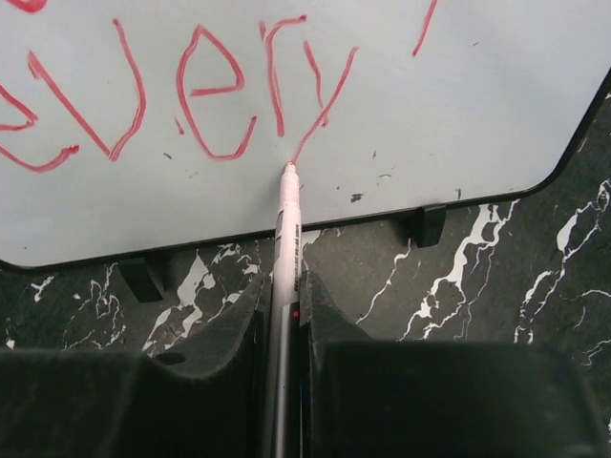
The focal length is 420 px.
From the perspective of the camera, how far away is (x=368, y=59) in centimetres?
15.3

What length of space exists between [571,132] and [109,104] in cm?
20.1

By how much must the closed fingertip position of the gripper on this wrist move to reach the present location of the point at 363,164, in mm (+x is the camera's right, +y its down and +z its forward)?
(33, -49, 41)

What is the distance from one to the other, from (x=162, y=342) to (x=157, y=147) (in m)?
0.120

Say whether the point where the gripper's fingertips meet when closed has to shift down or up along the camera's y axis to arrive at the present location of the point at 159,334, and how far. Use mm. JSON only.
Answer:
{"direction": "down", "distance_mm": 41}

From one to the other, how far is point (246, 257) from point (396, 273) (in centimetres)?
9.1

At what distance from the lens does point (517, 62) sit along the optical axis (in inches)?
6.36

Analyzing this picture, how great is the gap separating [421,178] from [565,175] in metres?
0.134

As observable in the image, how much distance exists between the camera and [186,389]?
0.045 m

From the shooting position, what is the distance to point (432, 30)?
0.148 meters

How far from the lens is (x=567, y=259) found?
267 millimetres

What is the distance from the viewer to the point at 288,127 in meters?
0.170

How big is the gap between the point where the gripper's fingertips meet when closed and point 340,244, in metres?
0.106

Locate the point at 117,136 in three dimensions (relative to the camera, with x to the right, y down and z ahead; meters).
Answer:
(-0.074, -0.036, 0.163)

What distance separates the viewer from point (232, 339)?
8.7 cm

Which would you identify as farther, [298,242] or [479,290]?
[479,290]

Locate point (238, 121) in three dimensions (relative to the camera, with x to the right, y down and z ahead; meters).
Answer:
(-0.027, -0.043, 0.166)

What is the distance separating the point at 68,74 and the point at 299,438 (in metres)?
0.138

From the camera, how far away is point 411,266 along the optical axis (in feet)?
0.835

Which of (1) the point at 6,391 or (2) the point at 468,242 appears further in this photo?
(2) the point at 468,242

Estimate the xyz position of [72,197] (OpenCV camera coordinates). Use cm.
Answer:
(-10.2, -1.4, 18.1)

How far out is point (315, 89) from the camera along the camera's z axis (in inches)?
6.26

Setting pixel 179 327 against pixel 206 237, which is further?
pixel 179 327

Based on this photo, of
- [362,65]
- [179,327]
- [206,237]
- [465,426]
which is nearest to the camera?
[465,426]

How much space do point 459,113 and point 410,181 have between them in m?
0.040

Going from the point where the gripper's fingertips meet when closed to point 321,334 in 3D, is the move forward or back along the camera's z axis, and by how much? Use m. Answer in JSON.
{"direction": "back", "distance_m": 0.061}

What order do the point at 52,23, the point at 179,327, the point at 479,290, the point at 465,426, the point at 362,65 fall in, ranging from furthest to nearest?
the point at 479,290
the point at 179,327
the point at 362,65
the point at 52,23
the point at 465,426
